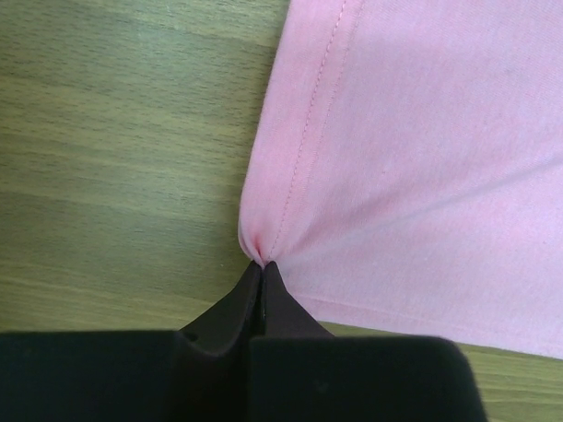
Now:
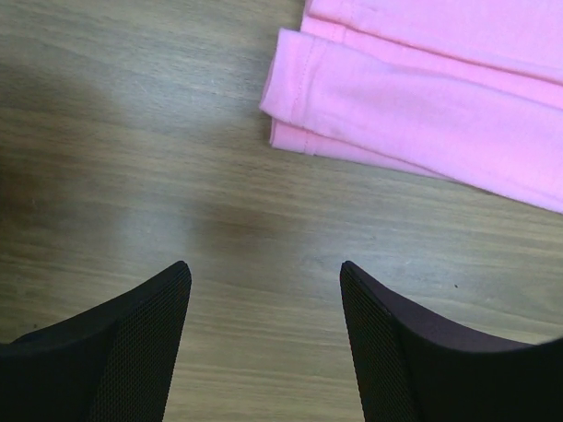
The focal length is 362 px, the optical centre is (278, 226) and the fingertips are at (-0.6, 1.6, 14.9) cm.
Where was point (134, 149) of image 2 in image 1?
[59, 117]
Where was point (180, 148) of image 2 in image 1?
[127, 115]
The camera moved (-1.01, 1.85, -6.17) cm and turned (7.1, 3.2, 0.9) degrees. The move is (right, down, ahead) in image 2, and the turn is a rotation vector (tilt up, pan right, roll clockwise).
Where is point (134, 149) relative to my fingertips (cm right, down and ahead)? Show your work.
Match in image 1: (59, 117)
Lens distortion: small
With the camera's turn undone = (59, 117) rotated by (-7.1, -3.2, -0.9) degrees = (36, 165)
Shift in x = 36 - 134 = -98 px
Pixels from centre = 36 - 278 = -242 px
Depth = (focal length · move right - pixels from centre · move ahead) / shift = (362 · (-1.01) - (-242) · (-6.17)) / (-98) = (-365.62 - 1493.14) / (-98) = -1858.76 / (-98) = 19.0 cm
Right of the camera = (x - centre x) · depth / focal length = (134 - 278) · 19.0 / 362 = -7.6 cm
Down from the camera = (y - centre y) · depth / focal length = (149 - 226) · 19.0 / 362 = -4.0 cm
From the fingertips = (right, down, depth) - fingertips = (-7.6, -4.0, 19.0) - (-0.6, 1.6, 14.9) = (-7.0, -5.6, 4.1) cm
Would closing now pinch that exact spot? no
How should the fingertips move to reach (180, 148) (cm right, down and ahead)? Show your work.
Match in image 1: (127, 115)
Lens distortion: small
With the camera's turn undone = (127, 115) rotated by (-7.1, -3.2, -0.9) degrees = (106, 163)
Shift in x = 106 - 180 = -74 px
Pixels from centre = 106 - 278 = -172 px
Depth = (focal length · move right - pixels from centre · move ahead) / shift = (362 · (-1.01) - (-172) · (-6.17)) / (-74) = (-365.62 - 1061.24) / (-74) = -1426.86 / (-74) = 19.3 cm
Right of the camera = (x - centre x) · depth / focal length = (180 - 278) · 19.3 / 362 = -5.2 cm
Down from the camera = (y - centre y) · depth / focal length = (148 - 226) · 19.3 / 362 = -4.2 cm
From the fingertips = (right, down, depth) - fingertips = (-5.2, -4.2, 19.3) - (-0.6, 1.6, 14.9) = (-4.6, -5.8, 4.4) cm
Would closing now pinch that exact spot? no
